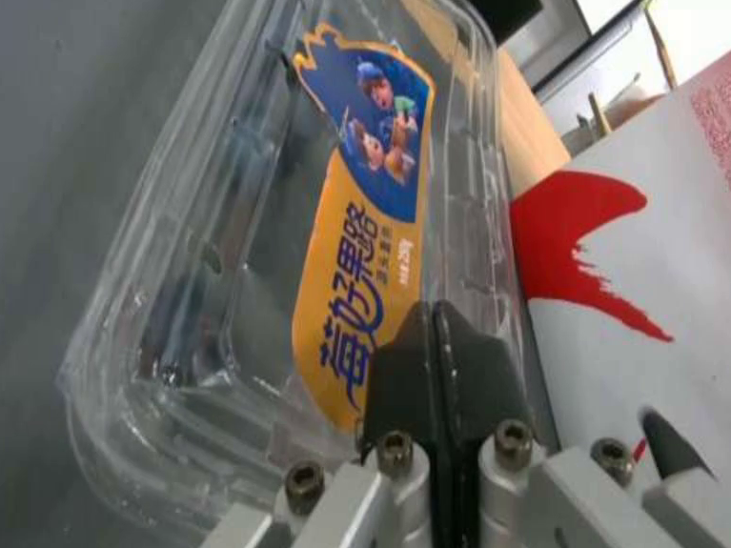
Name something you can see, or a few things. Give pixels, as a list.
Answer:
- clear lid [317, 234]

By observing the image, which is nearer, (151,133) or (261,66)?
(151,133)

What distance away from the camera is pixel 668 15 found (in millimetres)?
2577

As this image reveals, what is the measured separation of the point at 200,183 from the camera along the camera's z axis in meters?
0.152

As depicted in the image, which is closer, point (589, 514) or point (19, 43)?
point (589, 514)

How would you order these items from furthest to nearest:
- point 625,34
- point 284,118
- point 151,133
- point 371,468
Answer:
1. point 625,34
2. point 284,118
3. point 151,133
4. point 371,468

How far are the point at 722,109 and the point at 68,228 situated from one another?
34.1 cm

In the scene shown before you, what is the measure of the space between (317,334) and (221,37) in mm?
102

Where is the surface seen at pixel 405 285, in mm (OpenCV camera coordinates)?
(14, 3, 159)

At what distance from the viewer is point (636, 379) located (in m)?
0.265

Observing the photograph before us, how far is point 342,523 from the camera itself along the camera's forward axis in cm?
7.9

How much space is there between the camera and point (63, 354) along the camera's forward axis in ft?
0.347

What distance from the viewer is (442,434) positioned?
10.2 cm

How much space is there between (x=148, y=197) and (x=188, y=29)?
0.062 meters

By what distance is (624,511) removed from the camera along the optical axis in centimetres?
7.2

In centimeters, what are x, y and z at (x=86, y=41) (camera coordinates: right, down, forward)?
(-8.0, -5.0, 13.8)

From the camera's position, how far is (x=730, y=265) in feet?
0.800

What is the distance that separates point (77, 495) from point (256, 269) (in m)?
0.073
